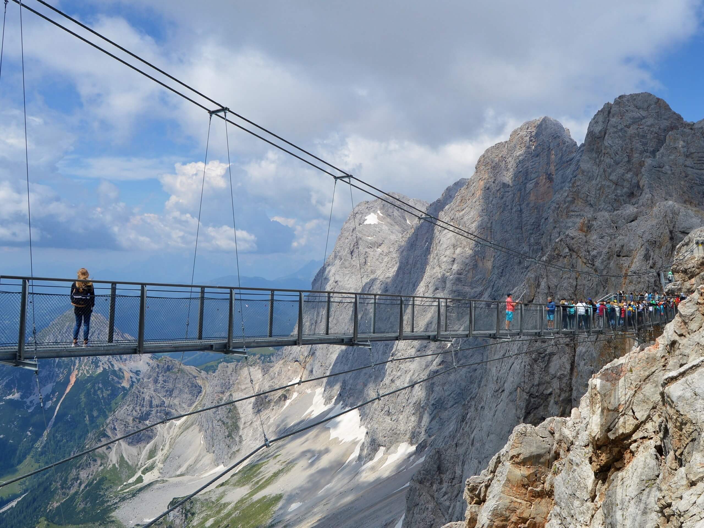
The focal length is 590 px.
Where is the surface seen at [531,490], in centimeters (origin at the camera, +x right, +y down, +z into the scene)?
(523, 659, 1719)

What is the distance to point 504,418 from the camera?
37750 millimetres

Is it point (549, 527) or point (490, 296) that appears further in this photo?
point (490, 296)

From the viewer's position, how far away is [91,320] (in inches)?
396

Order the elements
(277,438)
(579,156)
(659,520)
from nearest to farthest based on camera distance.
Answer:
(659,520) < (277,438) < (579,156)

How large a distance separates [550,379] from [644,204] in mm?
14008

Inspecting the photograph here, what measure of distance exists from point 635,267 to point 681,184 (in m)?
13.2

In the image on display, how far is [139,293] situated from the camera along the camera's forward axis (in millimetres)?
10469

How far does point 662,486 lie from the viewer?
29.9 feet

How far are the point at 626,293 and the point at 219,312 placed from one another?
985 inches

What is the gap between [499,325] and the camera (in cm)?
1898

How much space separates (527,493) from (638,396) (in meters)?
6.87

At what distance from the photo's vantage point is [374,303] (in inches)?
586

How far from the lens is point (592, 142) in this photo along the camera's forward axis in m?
52.8

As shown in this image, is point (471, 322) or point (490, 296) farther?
point (490, 296)

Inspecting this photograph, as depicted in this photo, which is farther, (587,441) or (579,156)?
(579,156)

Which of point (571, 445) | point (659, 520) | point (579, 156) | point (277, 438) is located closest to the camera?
point (659, 520)

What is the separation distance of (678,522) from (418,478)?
4242 centimetres

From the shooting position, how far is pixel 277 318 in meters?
13.0

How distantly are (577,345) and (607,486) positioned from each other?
22004 mm

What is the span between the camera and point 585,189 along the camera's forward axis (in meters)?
50.2

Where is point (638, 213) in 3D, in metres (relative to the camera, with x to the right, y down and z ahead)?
(18.50, -3.27, 38.09)

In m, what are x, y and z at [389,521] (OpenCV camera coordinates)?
(3.50, 23.83, 54.69)
